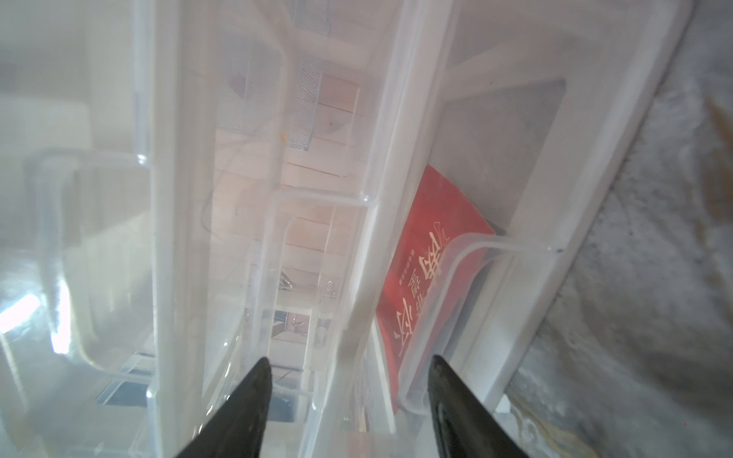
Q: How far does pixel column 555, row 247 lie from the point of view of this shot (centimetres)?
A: 9.4 centimetres.
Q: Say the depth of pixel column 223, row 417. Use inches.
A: It's about 2.7 inches away.
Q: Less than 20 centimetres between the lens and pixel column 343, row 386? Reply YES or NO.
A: YES
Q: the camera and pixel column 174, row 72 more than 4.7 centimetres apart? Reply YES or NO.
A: YES
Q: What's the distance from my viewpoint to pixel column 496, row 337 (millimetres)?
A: That's 114 millimetres.
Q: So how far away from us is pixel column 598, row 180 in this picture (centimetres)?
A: That's 8.3 centimetres.
